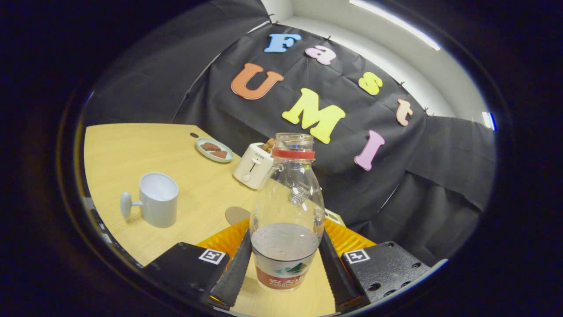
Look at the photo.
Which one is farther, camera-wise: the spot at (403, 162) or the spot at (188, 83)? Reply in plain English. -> The spot at (403, 162) is further away.
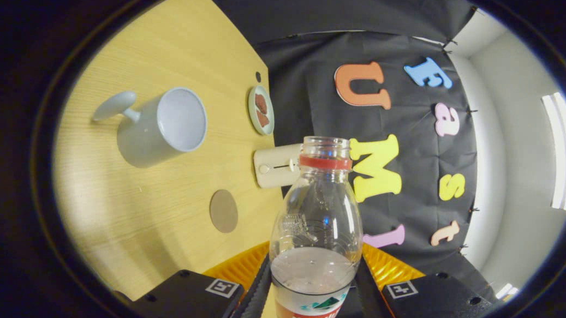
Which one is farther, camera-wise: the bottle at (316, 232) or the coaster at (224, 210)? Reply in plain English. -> The coaster is further away.
